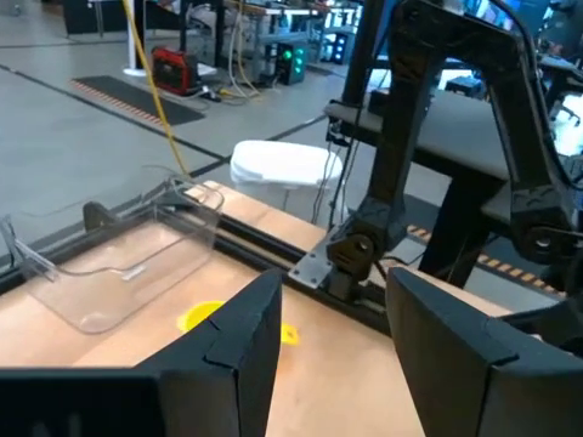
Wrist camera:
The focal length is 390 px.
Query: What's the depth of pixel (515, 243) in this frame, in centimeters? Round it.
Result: It's about 41 centimeters away.
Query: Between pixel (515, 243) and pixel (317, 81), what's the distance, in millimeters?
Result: approx 5149 millimeters
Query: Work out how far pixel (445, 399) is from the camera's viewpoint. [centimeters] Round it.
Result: Maybe 7 centimeters.
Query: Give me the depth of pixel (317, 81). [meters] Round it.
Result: Close to 5.22 meters.
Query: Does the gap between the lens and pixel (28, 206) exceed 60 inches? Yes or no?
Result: Yes
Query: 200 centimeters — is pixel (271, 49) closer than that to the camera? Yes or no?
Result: No
